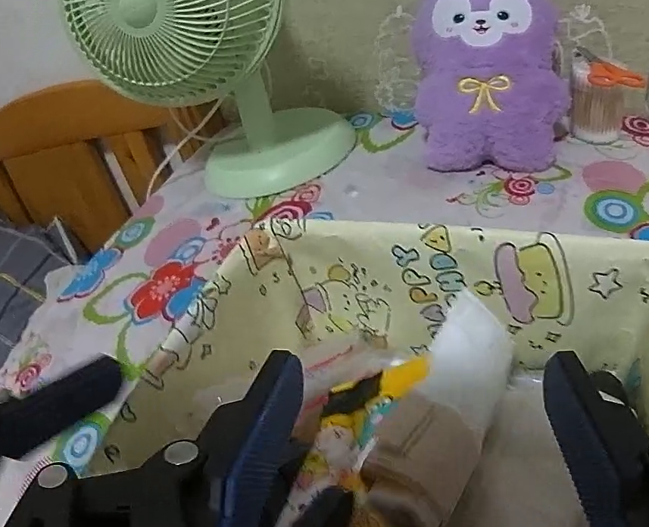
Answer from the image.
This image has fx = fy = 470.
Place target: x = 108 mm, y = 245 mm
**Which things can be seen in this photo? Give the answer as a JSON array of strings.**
["pale green fan", "purple plush toy", "yellow cartoon-print container", "packaged items", "floral tablecloth", "tub of thin sticks", "wooden furniture", "gripper jaws"]

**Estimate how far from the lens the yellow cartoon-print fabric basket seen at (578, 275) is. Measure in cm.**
16.6

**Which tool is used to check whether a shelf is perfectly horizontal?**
A spirit level

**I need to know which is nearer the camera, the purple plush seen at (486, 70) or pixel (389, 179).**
purple plush seen at (486, 70)

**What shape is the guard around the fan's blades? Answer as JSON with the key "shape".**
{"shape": "round"}

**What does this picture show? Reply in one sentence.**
Dark gripper jaws reach over a yellow cartoon-print container of packaged items, on a flowery tablecloth with a fan and a plush toy behind.

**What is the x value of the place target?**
108 mm

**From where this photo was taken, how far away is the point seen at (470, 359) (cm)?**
14.7

